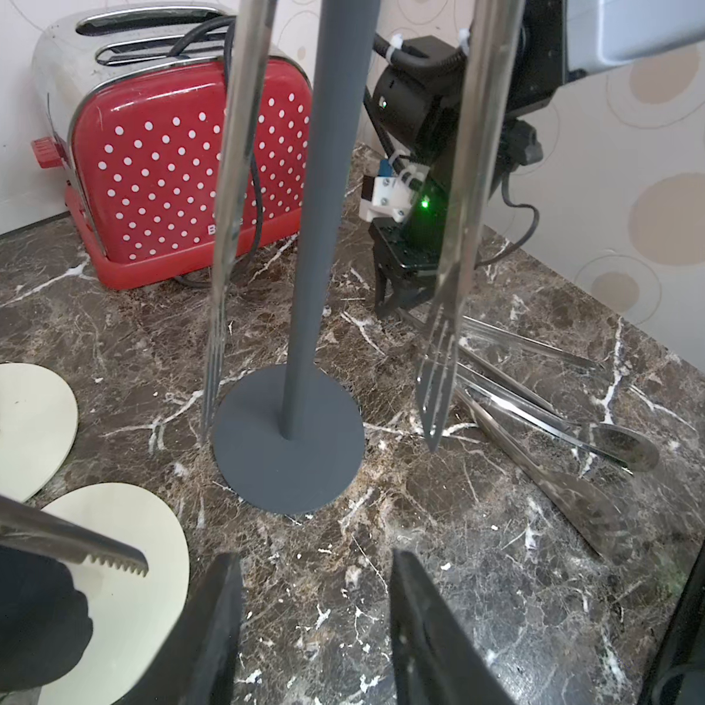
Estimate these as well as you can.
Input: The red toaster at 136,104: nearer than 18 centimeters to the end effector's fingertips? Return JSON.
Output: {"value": false}
